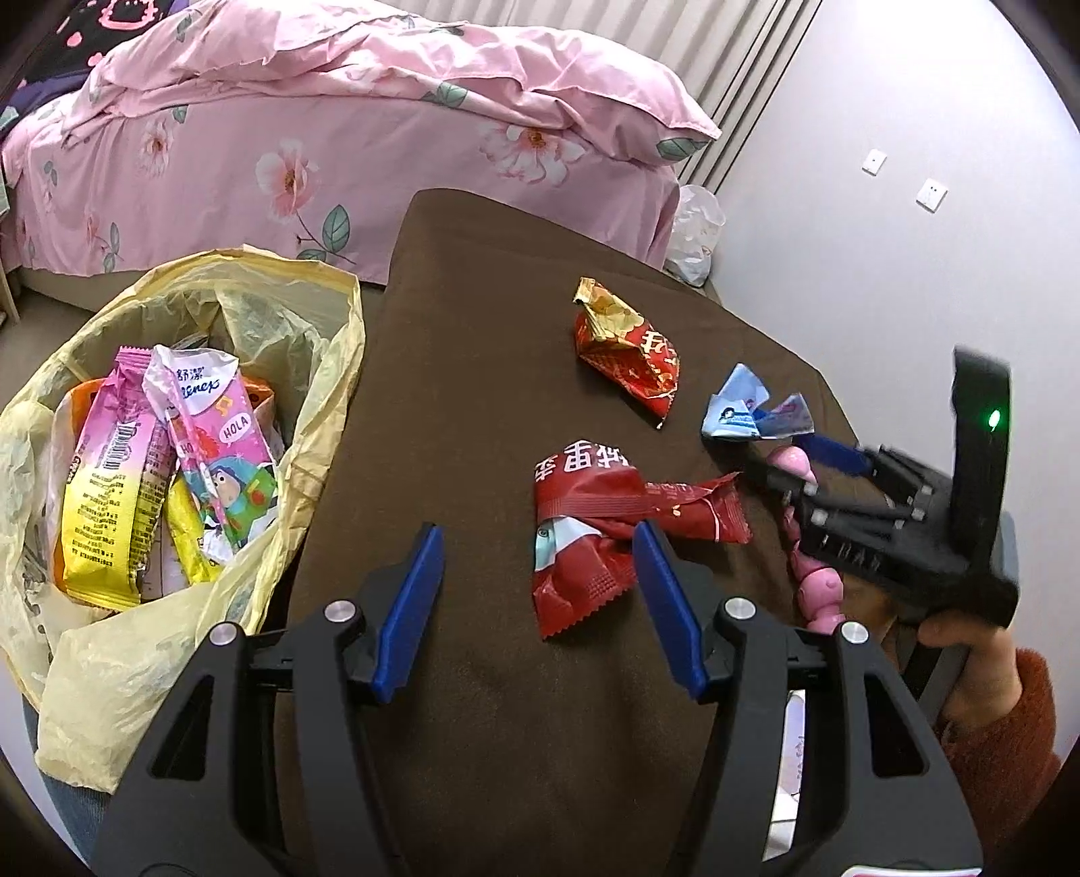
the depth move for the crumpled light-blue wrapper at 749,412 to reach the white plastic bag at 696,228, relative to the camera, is farther
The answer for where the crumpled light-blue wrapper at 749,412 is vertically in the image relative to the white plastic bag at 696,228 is down.
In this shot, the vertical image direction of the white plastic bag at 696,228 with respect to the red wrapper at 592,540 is up.
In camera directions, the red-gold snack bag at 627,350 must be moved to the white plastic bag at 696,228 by 65.3 cm right, 83.9 cm up and 134.2 cm forward.
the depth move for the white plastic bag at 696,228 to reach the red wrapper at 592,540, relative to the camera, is closer
